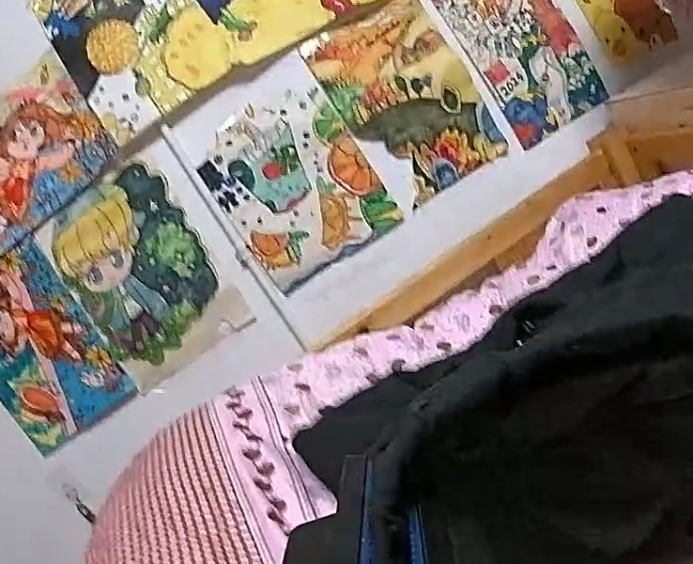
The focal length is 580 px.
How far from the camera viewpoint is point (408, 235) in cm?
105.0

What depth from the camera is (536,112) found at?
107.1 cm

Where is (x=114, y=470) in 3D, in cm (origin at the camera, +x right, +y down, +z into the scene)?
(-44.2, 34.5, 98.8)

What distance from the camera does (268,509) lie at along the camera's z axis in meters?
0.506

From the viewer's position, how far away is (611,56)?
42.88 inches

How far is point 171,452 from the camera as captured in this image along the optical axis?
60.8 centimetres

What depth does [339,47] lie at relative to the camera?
98.9 centimetres

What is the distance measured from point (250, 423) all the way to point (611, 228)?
53.3 cm

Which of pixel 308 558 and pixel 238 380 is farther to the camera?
pixel 238 380

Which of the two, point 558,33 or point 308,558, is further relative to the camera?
point 558,33

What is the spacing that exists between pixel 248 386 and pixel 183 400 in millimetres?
357

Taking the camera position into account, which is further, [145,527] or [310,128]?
[310,128]

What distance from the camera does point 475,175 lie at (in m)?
1.062

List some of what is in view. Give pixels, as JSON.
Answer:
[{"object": "black garment", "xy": [656, 349]}]

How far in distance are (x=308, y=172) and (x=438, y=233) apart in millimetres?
262

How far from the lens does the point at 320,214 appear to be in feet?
3.336

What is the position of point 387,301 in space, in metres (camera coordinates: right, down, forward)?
(0.070, 0.033, 0.993)

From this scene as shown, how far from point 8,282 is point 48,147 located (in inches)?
9.83
